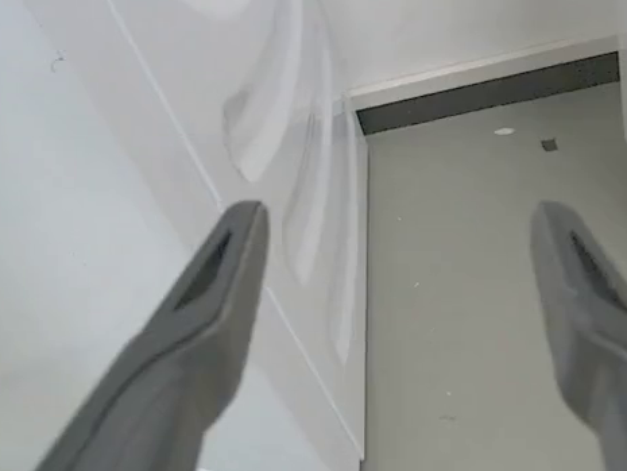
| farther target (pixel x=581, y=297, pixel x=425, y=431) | pixel x=425, y=431 |
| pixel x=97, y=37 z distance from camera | 0.273 m |
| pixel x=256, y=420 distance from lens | 0.411 m |
